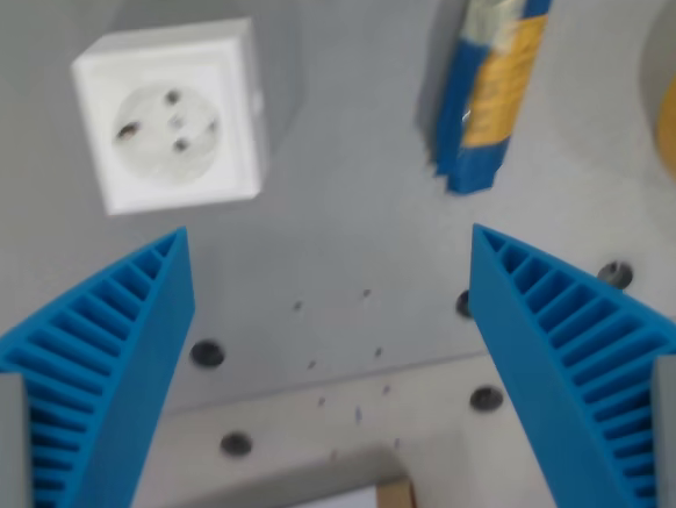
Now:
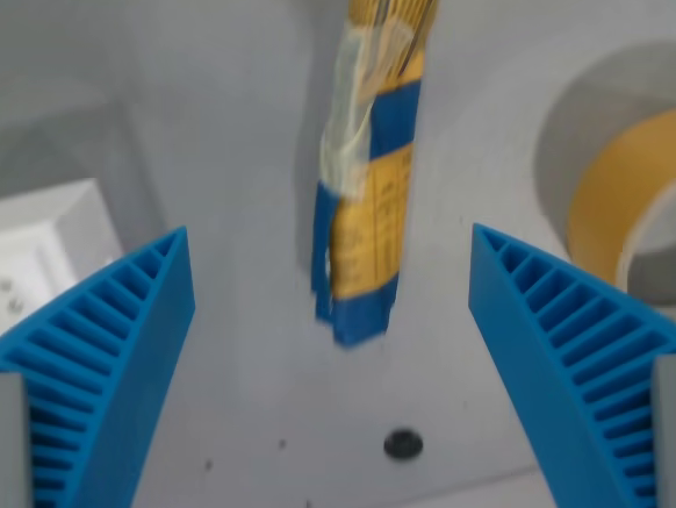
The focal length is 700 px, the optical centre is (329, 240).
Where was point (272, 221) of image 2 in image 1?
[401, 79]
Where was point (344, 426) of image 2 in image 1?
[426, 281]
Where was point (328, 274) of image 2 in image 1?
[463, 123]
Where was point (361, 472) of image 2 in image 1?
[433, 326]
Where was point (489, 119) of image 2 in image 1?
[612, 5]
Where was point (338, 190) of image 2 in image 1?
[488, 42]
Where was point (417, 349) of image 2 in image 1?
[505, 216]
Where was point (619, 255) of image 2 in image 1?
out of view
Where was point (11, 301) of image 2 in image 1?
[174, 116]
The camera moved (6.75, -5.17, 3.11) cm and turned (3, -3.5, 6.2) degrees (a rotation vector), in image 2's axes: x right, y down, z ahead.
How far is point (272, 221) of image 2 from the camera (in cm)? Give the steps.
Match in image 1: (401, 79)
Lens distortion: small
Without the rotation = (401, 79) rotated by (-3, 3.5, -6.2) degrees = (428, 107)
Disparity in x = 428 - 272 = 156 px
Pixels from centre = 428 - 329 = 99 px
Depth = (focal length * move right - pixels from centre * move ahead) / disparity = (700 * 6.75 - 99 * 3.11) / 156 = (4725 - 307.89) / 156 = 4417.11 / 156 = 28.3 cm
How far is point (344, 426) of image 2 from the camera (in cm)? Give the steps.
Match in image 1: (426, 281)
Lens distortion: small
Without the rotation = (426, 281) rotated by (-3, 3.5, -6.2) degrees = (476, 305)
Disparity in x = 476 - 344 = 132 px
Pixels from centre = 476 - 329 = 147 px
Depth = (focal length * move right - pixels from centre * move ahead) / disparity = (700 * 6.75 - 147 * 3.11) / 132 = (4725 - 457.17) / 132 = 4267.83 / 132 = 32.3 cm
